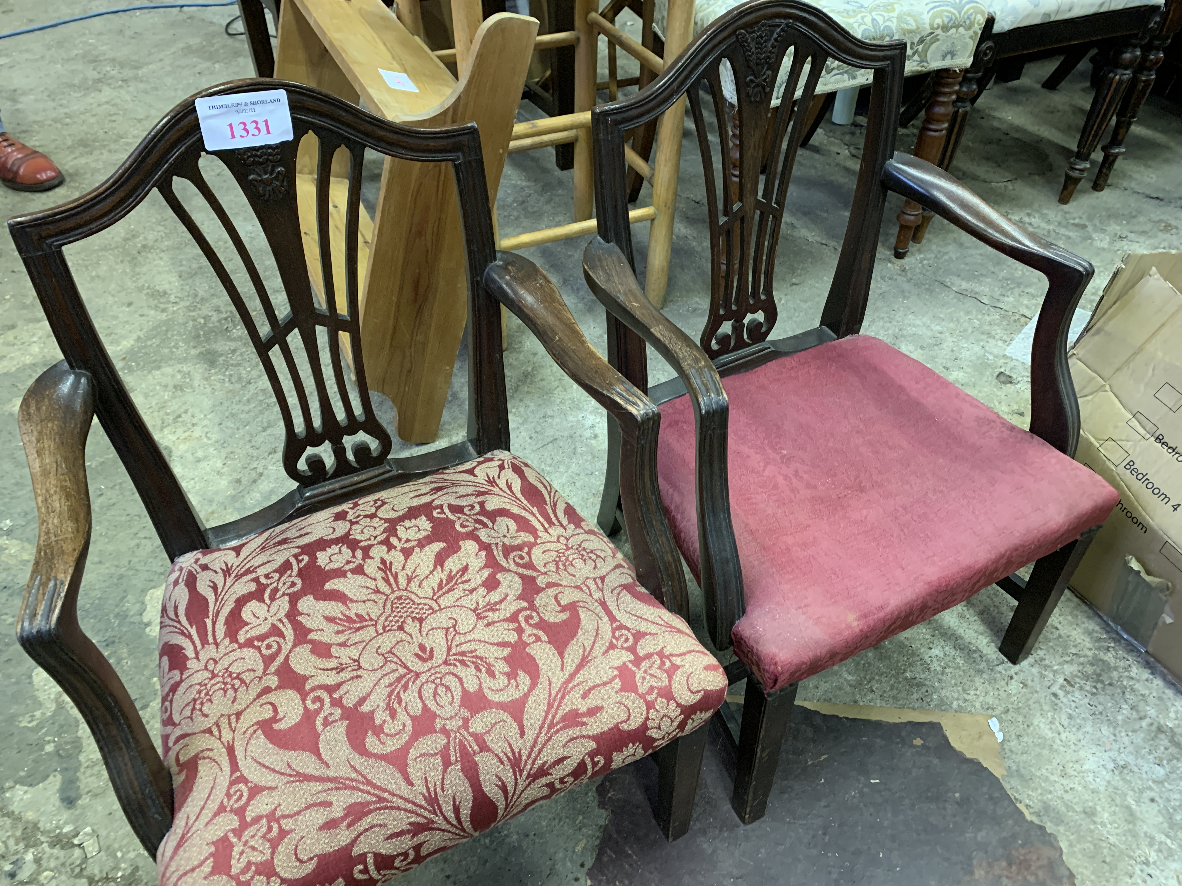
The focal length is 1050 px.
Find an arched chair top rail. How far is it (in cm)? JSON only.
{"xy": [189, 135], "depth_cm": 96.9}
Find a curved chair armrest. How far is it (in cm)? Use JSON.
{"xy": [59, 598], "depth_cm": 83.0}
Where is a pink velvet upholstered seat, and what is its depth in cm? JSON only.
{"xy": [868, 499], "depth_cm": 116.4}
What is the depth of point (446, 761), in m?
0.922
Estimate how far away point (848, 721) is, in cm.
139.4
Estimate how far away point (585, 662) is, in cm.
98.8
